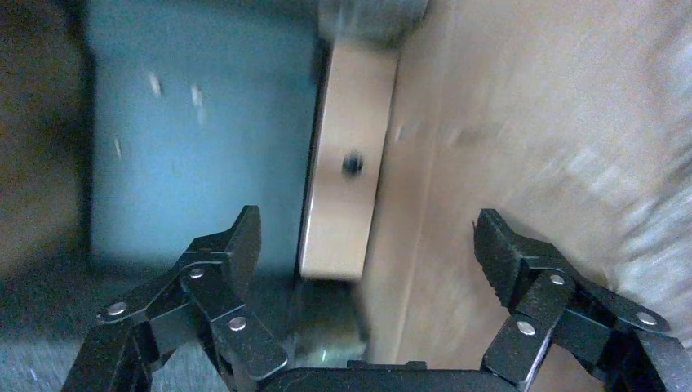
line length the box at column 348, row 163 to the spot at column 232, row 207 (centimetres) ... 10
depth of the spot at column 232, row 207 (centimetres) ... 30
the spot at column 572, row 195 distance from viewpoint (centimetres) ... 12
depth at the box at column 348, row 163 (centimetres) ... 28
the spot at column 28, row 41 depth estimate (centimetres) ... 23
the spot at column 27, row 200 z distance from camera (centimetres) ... 25
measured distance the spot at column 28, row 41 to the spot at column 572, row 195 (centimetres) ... 32
